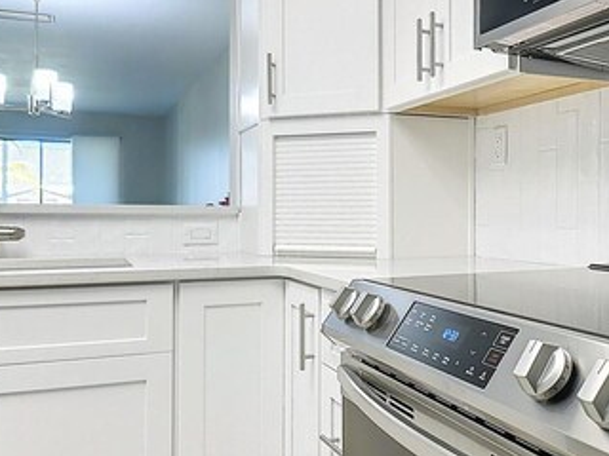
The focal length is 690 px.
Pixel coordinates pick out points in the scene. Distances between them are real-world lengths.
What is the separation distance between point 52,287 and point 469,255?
1.19 meters

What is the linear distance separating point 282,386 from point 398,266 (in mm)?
463

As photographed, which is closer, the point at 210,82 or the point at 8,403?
the point at 8,403

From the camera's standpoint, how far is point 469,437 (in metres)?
0.87

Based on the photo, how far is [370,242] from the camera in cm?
216

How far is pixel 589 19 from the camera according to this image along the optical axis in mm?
1144

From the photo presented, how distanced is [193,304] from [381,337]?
0.82 m

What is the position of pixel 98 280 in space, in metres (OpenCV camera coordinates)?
(-0.50, 0.13, 1.75)

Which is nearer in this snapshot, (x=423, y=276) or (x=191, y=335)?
(x=423, y=276)

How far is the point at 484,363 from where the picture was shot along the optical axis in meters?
0.84

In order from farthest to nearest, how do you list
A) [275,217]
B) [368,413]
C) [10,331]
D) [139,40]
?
[139,40], [275,217], [10,331], [368,413]

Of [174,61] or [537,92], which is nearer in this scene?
[537,92]

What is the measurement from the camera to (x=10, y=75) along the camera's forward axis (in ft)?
20.6

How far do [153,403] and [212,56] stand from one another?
427 cm

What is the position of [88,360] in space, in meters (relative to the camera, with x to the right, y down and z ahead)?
(-0.52, 0.32, 1.76)

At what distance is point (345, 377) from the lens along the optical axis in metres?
1.31

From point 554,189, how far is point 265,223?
3.09 feet

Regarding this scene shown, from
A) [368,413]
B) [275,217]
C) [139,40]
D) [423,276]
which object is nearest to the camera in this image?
[368,413]

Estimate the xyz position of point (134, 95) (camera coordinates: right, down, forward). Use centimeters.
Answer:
(-169, -133, 716)

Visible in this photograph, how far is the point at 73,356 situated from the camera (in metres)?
1.75

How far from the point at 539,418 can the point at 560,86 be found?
3.86 ft

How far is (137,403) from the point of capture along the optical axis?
1800 mm

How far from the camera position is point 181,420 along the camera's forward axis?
6.01ft
